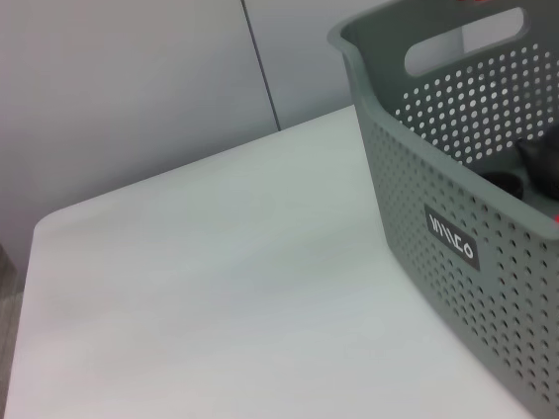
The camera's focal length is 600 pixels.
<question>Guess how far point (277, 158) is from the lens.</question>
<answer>0.722 meters.</answer>
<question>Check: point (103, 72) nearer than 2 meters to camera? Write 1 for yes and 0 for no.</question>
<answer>1</answer>
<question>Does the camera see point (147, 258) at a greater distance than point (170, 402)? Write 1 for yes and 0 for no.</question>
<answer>1</answer>
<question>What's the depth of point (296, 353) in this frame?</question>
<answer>0.448 meters.</answer>
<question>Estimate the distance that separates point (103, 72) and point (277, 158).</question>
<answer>0.229 meters.</answer>
